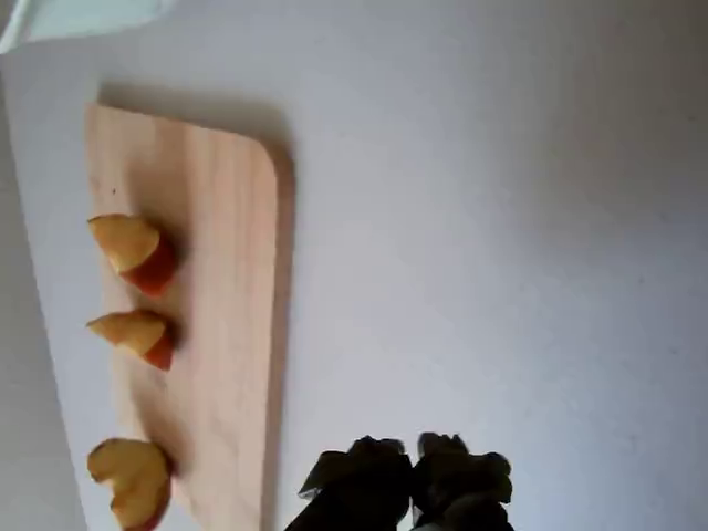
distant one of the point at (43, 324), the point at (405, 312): point at (43, 324)
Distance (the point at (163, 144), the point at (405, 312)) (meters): 0.14
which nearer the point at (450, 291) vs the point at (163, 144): point at (450, 291)
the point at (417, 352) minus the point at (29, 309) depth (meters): -0.24
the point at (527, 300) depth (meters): 0.11
